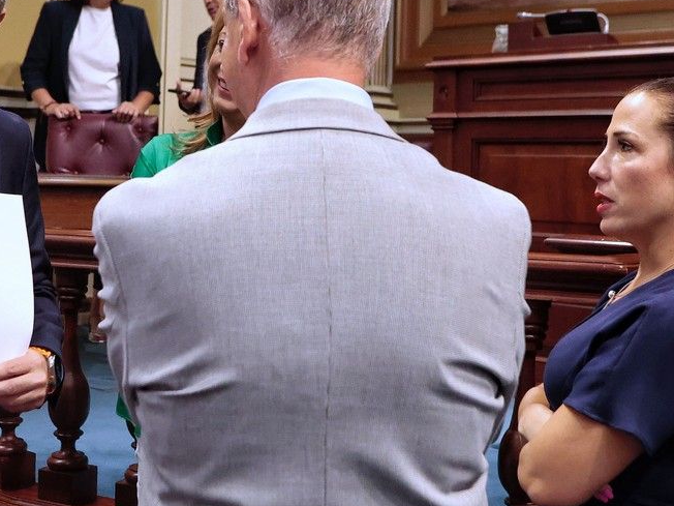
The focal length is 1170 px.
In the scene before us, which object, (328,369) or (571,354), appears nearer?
(328,369)

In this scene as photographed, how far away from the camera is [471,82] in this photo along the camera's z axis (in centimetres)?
488

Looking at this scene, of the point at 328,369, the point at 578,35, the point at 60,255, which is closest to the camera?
the point at 328,369

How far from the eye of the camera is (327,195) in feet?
3.30

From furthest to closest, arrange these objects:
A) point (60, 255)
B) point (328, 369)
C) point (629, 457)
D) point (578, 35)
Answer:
point (578, 35)
point (60, 255)
point (629, 457)
point (328, 369)

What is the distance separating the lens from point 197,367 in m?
0.99

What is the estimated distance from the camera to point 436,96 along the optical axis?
197 inches

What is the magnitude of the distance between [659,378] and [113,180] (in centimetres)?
284

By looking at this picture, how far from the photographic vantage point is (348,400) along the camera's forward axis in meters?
0.99

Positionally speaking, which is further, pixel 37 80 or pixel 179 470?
pixel 37 80

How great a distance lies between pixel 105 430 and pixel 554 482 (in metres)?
2.51

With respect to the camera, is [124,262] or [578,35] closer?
[124,262]

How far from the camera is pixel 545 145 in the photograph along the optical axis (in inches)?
179

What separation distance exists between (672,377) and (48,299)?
0.90 m

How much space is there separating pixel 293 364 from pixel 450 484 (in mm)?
186

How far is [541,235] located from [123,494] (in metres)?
2.43

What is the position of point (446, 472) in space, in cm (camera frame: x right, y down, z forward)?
(9, 19, 103)

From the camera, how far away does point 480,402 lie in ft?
3.45

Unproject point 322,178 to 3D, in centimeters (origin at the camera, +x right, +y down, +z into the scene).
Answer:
(-1, -6, 101)

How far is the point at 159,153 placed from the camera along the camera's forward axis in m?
2.18

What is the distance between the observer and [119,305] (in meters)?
1.03

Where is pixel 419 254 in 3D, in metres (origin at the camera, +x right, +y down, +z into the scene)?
(0.07, 0.00, 1.01)

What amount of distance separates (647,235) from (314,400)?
104 cm
